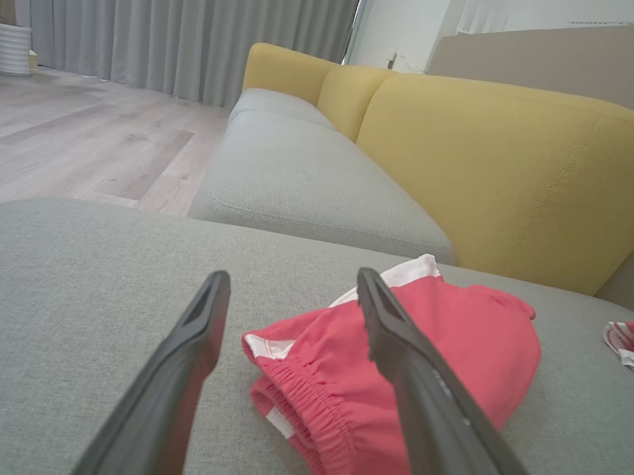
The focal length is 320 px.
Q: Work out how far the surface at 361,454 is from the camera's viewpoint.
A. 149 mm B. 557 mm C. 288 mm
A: A. 149 mm
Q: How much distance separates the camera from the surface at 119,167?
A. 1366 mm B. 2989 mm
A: A. 1366 mm
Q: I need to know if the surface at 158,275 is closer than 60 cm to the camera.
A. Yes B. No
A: A. Yes
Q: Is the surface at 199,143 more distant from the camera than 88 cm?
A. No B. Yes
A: B. Yes
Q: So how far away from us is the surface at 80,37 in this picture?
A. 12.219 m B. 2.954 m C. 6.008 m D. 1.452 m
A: B. 2.954 m
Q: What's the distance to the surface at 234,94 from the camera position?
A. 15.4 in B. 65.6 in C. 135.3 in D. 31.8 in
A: C. 135.3 in
